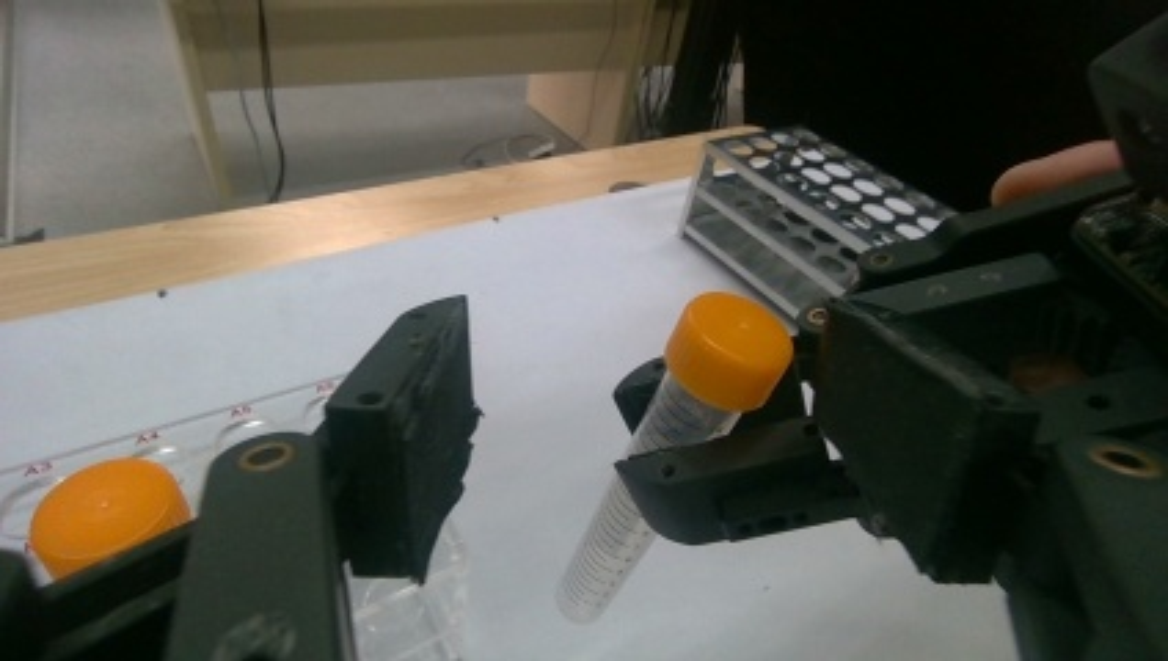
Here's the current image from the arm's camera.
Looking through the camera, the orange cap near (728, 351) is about 10.1 cm away.
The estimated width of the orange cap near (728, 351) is 2.0 cm.
